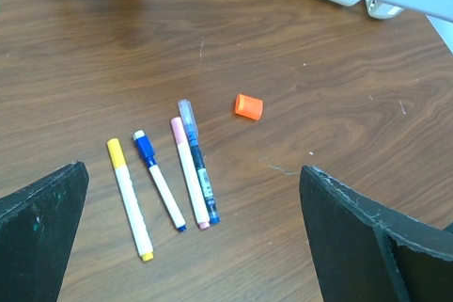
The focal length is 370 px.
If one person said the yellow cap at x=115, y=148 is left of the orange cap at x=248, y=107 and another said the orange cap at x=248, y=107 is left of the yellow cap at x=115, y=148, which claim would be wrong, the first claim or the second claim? the second claim
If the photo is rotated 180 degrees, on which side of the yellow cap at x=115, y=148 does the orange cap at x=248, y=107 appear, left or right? left
